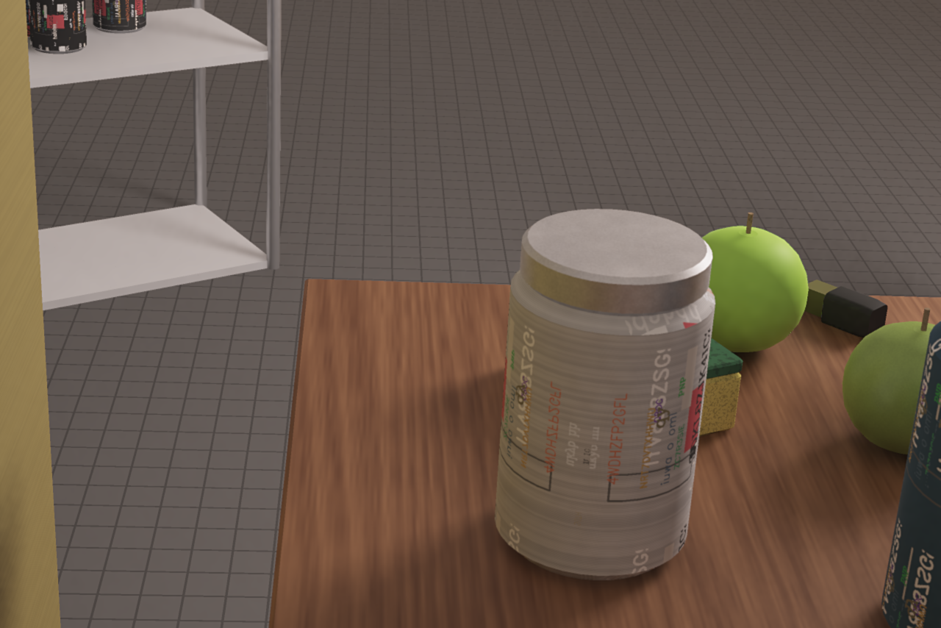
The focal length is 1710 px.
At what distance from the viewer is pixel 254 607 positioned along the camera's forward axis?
5.602 feet

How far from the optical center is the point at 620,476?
62.2 centimetres

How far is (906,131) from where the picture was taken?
10.620 ft

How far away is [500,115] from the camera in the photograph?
319.7 cm

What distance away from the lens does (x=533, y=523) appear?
640 millimetres

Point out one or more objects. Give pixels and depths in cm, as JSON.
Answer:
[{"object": "jar", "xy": [603, 392], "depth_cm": 60.8}]

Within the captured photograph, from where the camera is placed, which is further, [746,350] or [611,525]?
[746,350]

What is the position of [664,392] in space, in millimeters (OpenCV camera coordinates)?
(69, 28, 613)

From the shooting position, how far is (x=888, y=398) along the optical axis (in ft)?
2.373

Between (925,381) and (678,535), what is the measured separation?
4.64 inches

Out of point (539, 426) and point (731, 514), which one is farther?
point (731, 514)

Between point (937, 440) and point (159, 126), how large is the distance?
8.494ft

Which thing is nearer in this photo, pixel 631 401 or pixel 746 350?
pixel 631 401

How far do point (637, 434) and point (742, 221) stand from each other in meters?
2.186

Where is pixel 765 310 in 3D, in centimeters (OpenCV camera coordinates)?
(13.9, -0.2, 80.4)

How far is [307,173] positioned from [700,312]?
228.5cm

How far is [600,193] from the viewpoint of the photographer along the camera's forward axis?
9.338ft

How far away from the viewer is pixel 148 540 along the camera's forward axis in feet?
5.938
